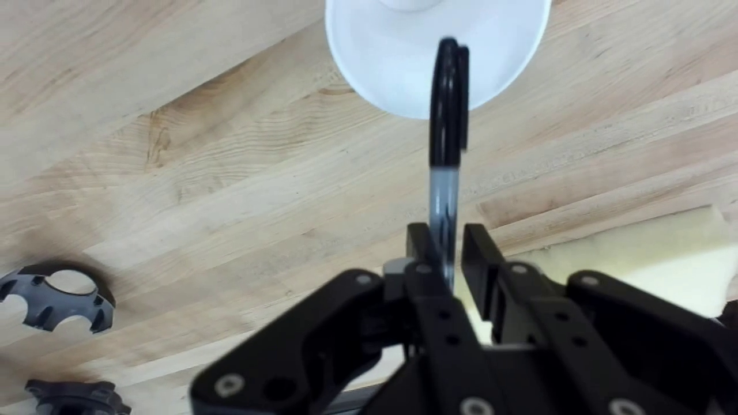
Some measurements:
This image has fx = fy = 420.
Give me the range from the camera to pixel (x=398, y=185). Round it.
38 centimetres
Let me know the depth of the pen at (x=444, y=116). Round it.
15 centimetres
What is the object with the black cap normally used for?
It is normally used for writing or drawing.
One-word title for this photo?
Grasp
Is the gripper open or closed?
The gripper is closed around an object.
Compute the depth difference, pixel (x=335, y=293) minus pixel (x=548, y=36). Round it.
-17 centimetres
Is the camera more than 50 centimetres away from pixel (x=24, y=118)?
no
